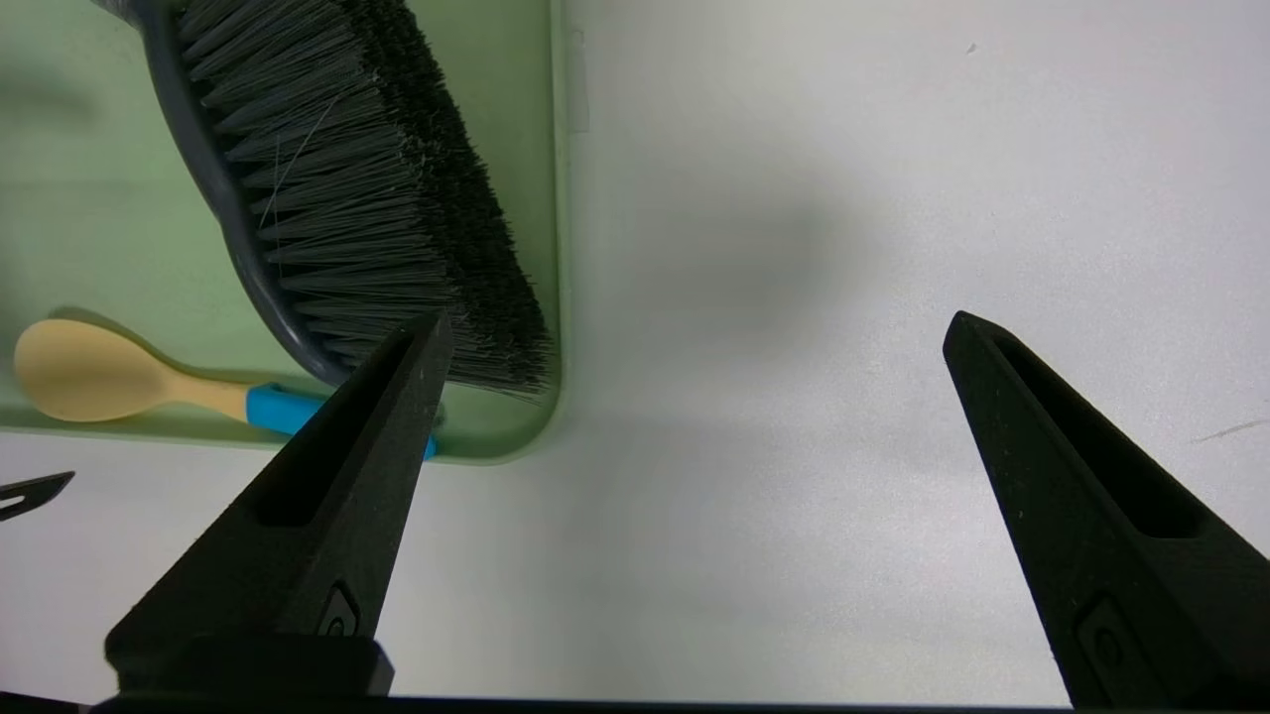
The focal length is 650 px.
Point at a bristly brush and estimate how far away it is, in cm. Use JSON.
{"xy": [367, 188], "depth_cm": 17.1}
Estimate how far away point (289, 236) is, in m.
0.18
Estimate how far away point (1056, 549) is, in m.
0.09
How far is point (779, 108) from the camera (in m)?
0.20
